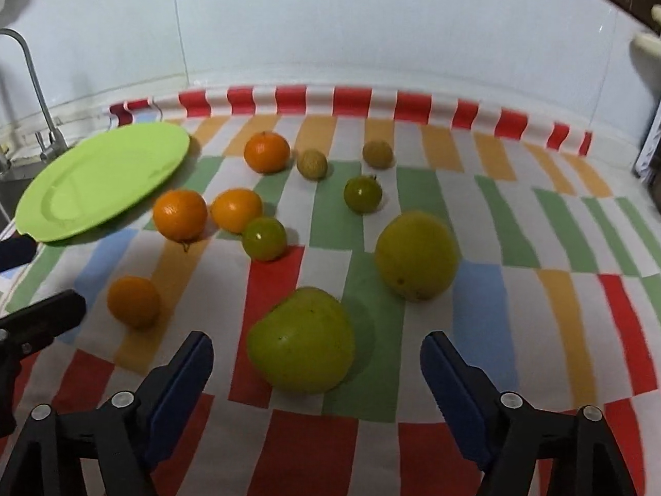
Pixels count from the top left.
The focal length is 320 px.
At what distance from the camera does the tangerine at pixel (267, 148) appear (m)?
Approximately 0.264 metres

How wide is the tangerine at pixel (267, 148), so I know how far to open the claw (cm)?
Approximately 4.2 centimetres

